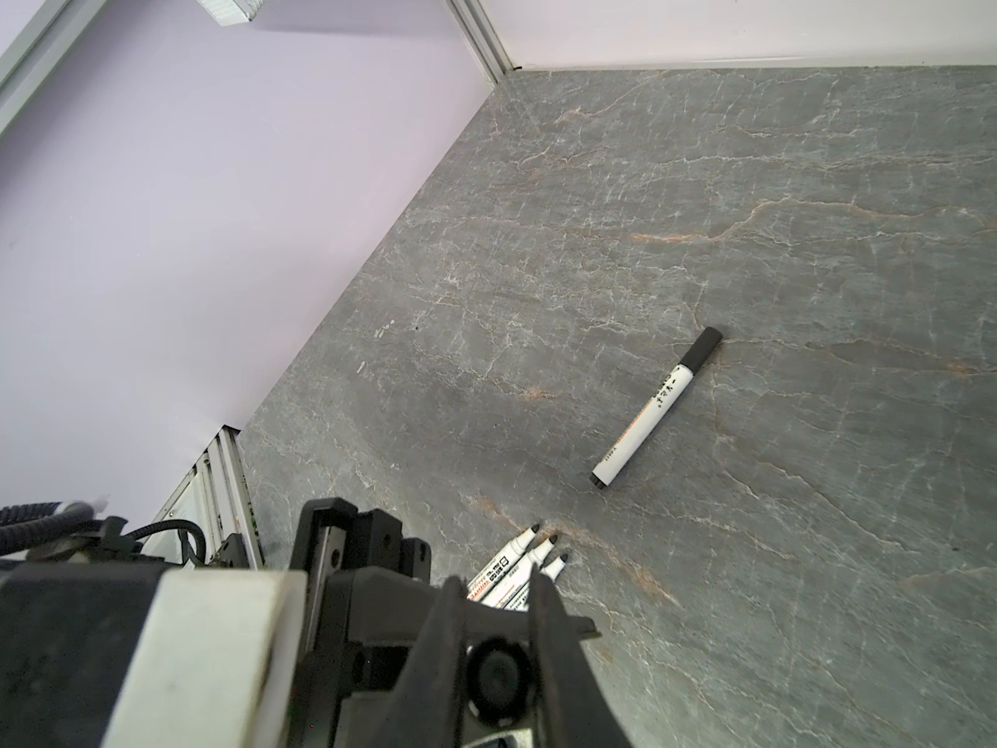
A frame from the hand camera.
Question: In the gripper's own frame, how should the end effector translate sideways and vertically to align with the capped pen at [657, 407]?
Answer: 11.9 cm to the right, 7.6 cm down

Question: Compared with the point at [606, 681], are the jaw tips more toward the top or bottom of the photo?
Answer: top

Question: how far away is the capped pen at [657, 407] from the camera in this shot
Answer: 30.2 cm

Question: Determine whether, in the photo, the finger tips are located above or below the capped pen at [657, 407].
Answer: below

